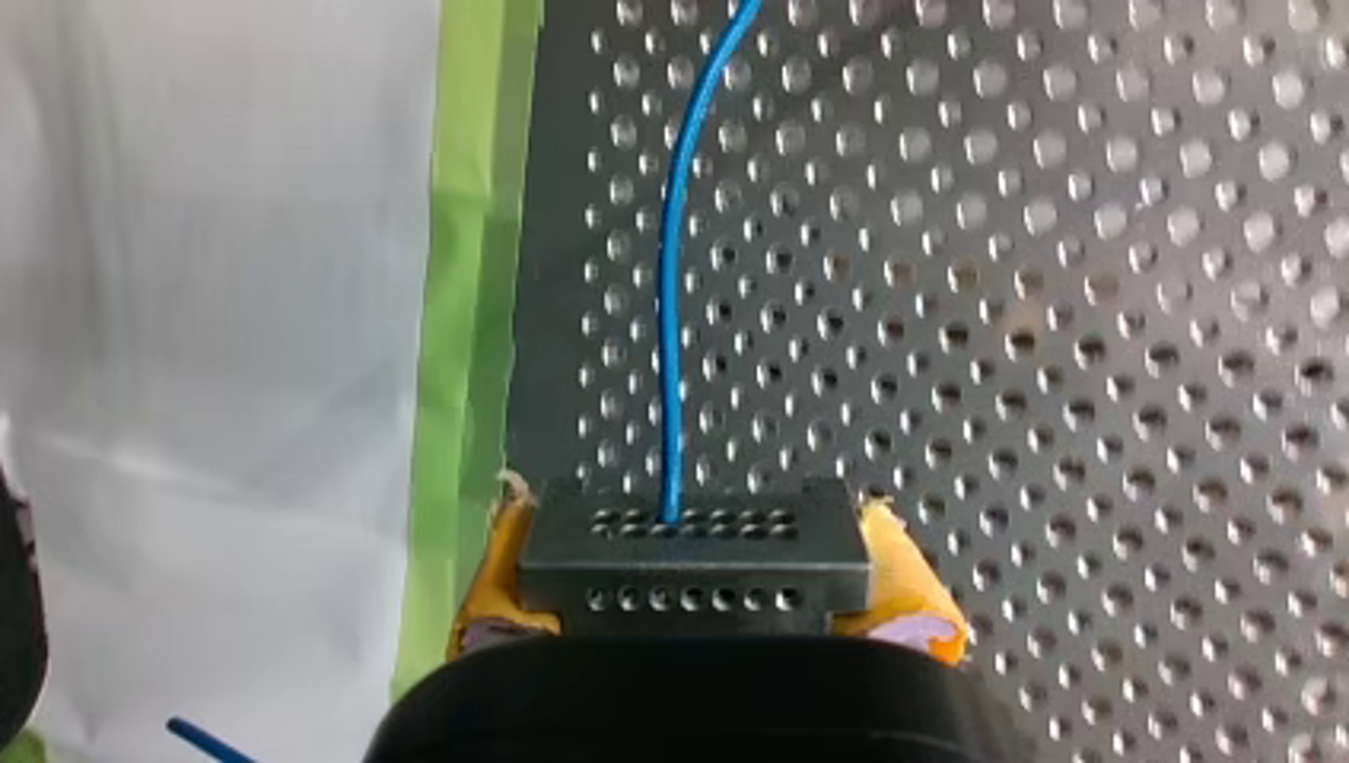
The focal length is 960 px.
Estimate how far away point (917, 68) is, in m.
0.298
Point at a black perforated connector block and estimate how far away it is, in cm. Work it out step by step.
Location: (755, 567)
Opposite edges: (523, 557), (866, 557)
Span in pixels = 866 − 523 = 343 px
True span ≈ 3.9 cm
Distance from the camera = focal length × true span / span in pixels = 960 × 3.9 / 343 = 10.9 cm
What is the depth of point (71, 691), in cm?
53.3
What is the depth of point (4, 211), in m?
0.485
